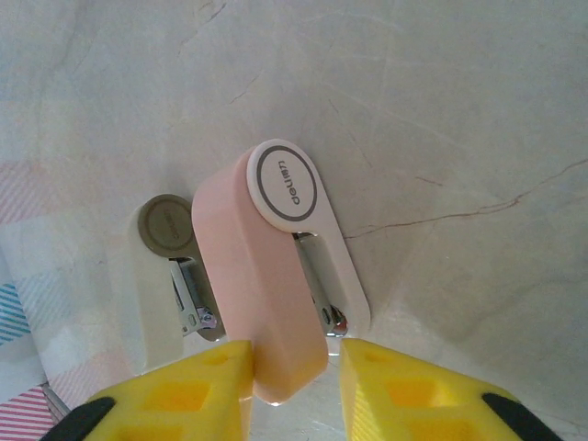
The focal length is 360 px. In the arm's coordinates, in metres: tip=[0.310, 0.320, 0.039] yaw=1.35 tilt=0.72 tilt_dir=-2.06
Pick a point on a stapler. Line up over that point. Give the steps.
Stapler: at (262, 303)
Where the gripper would land: (295, 357)
Gap right in the image ≈ -0.006 m
Gap up in the image ≈ 0.015 m
Image right, in the arm's axes = (cos(yaw), sin(yaw)) = (cos(1.35), sin(1.35)) = (0.219, 0.976)
Image up, in the arm's axes = (-sin(yaw), cos(yaw)) = (-0.976, 0.219)
Move = gap right × image right + gap up × image up = -0.006 × (0.219, 0.976) + 0.015 × (-0.976, 0.219) = (-0.016, -0.003) m
New position = tip + move = (0.310, 0.320) + (-0.016, -0.003) = (0.294, 0.317) m
Distance to move = √((-0.016)² + (-0.003)²) = 0.016 m
Lined up before the move (within 0.02 m)? 0.016 < 0.02, so yes
